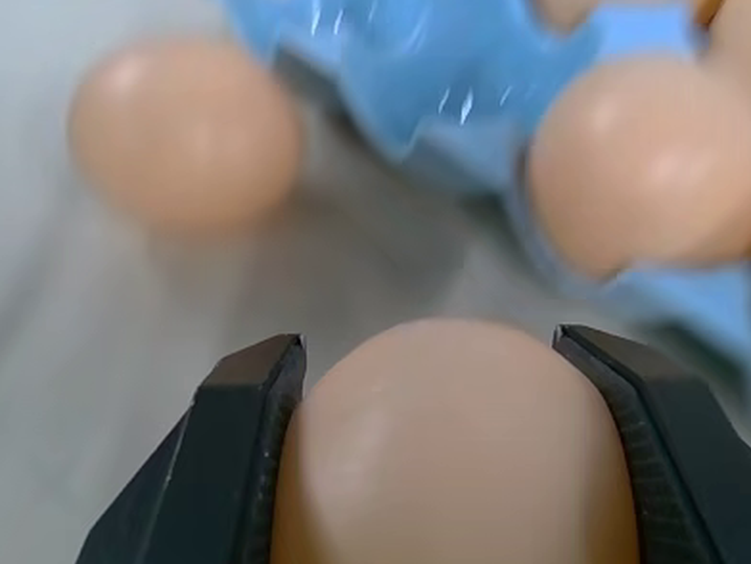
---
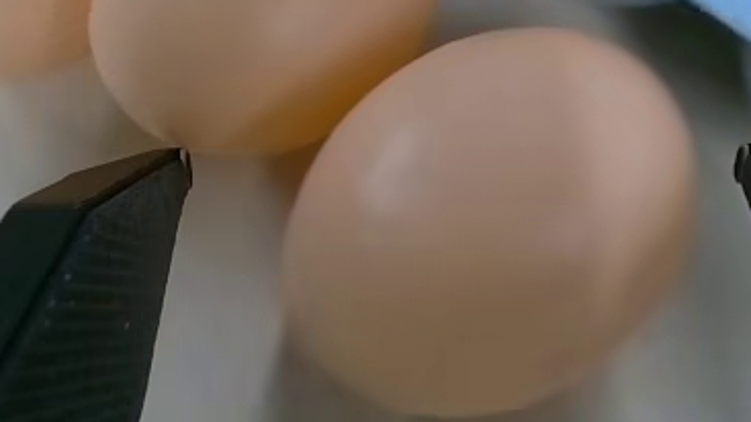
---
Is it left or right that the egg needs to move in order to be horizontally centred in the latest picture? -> left
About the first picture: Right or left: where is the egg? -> left
